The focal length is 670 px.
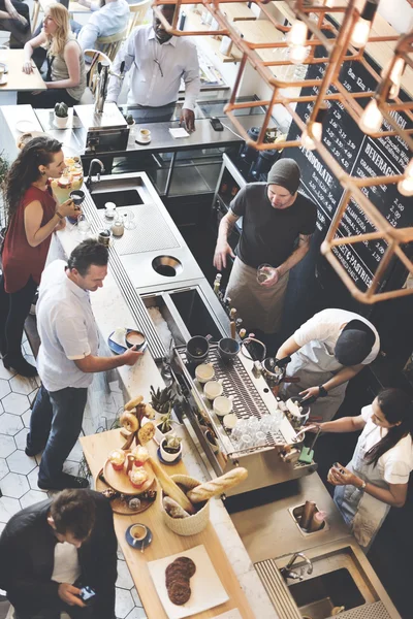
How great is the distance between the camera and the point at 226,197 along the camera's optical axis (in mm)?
6113

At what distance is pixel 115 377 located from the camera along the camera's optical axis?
4.00 metres

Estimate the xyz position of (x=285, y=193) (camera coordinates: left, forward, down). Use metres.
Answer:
(-0.51, 4.33, -0.75)

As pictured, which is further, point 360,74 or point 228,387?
point 360,74

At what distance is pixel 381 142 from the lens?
14.5 feet

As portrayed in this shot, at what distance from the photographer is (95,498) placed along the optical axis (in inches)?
107

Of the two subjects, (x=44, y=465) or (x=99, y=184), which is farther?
(x=99, y=184)

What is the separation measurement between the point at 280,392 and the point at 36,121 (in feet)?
10.2

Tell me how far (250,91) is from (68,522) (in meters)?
5.04

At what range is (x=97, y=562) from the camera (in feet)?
9.29

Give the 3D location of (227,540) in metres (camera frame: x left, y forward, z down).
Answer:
(-0.10, 3.15, 1.09)

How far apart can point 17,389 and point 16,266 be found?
98cm

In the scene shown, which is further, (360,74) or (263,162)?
(263,162)

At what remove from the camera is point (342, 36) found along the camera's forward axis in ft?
7.37

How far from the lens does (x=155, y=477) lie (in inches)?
126

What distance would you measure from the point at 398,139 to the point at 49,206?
225 cm

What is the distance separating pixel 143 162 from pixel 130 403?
3.31 metres

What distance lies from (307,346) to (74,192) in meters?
2.00

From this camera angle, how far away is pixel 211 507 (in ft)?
10.8

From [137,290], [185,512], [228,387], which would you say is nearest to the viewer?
[185,512]

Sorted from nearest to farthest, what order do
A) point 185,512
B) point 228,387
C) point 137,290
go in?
point 185,512 → point 228,387 → point 137,290

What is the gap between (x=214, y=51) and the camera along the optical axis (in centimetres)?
620

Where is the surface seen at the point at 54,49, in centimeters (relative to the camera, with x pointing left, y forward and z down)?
(138, 604, -235)
